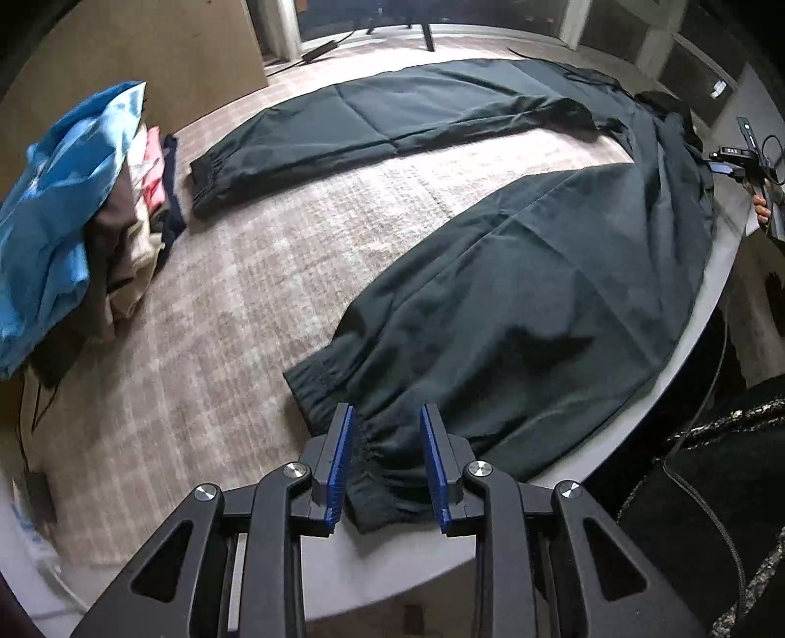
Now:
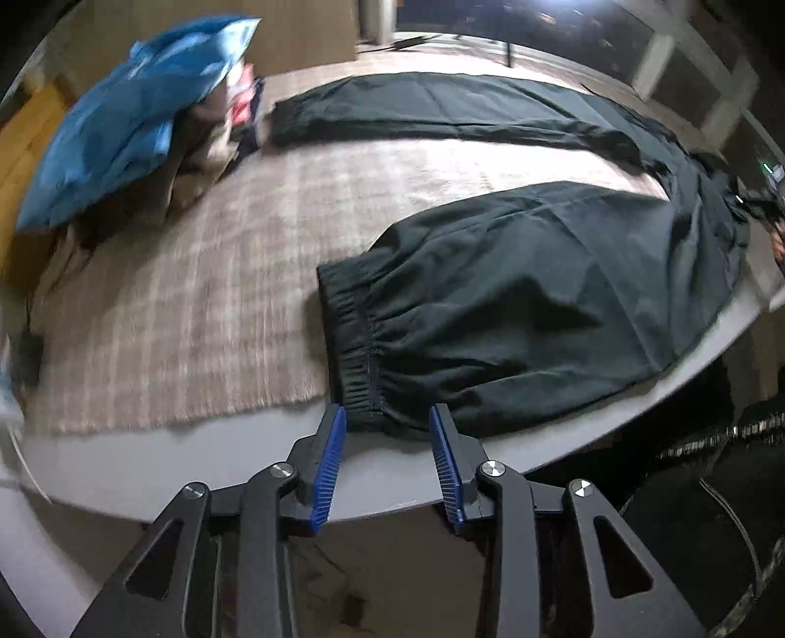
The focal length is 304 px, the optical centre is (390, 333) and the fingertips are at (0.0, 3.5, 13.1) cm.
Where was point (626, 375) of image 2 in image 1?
[628, 384]
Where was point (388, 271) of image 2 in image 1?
[360, 363]
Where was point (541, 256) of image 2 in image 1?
[521, 283]
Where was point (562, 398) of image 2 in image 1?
[567, 434]
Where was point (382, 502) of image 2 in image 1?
[415, 576]
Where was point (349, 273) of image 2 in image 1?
[320, 376]
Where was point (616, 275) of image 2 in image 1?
[600, 274]
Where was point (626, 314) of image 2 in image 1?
[617, 316]
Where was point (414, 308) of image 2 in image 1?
[399, 397]
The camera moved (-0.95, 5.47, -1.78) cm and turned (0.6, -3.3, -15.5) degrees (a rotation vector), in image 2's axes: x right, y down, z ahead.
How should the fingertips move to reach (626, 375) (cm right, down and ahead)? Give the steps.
Same point in image 1: (628, 384)
Lens distortion: too large to triangulate
Depth ≈ 17.7 cm
Right of the camera ≈ 18.0 cm
Down from the camera ≈ 3.1 cm
Offset = (right, down, depth) - fingertips = (18.0, 3.1, 17.7) - (0.0, 3.5, 13.1) = (18.0, -0.4, 4.6) cm
Would closing now pinch that exact spot? no
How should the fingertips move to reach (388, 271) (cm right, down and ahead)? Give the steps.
Same point in image 1: (360, 363)
Lens distortion: small
Without the rotation = (360, 363) rotated by (-0.6, 3.3, 15.5) degrees = (370, 359)
Parallax in y = 359 - 271 = 88 px
Pixels from centre = 359 - 333 = 26 px
Depth = (focal length · move down - pixels from centre · move ahead) / parallax = (304 · 5.47 - 26 · (-1.78)) / 88 = (1662.88 - (-46.28)) / 88 = 1709.16 / 88 = 19.4 cm
Right of the camera = (x - centre x) · depth / focal length = (388 - 390) · 19.4 / 304 = -0.1 cm
Down from the camera = (y - centre y) · depth / focal length = (271 - 333) · 19.4 / 304 = -4.0 cm
Offset = (right, down, depth) - fingertips = (-0.1, -4.0, 19.4) - (0.0, 3.5, 13.1) = (-0.1, -7.5, 6.3) cm
Would closing now pinch that exact spot? no
